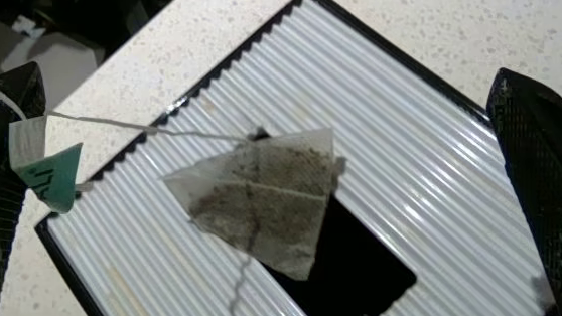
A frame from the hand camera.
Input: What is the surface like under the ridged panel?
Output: It is a pale, speckled countertop.
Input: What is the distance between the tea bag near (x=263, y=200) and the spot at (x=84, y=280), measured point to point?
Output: 6.4 centimetres
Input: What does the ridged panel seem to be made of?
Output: Shiny metal or plastic
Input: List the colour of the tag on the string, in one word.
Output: Green
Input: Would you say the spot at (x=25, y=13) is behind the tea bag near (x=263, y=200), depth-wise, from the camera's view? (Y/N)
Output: Y
